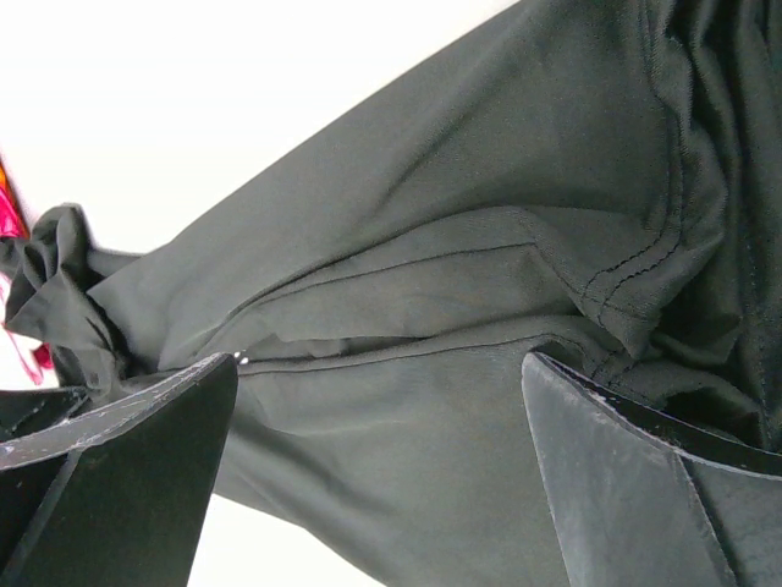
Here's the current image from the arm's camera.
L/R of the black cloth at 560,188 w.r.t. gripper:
right
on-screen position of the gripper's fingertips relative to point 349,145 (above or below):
below
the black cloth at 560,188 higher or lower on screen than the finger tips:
higher
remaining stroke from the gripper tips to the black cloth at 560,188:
3.6 cm
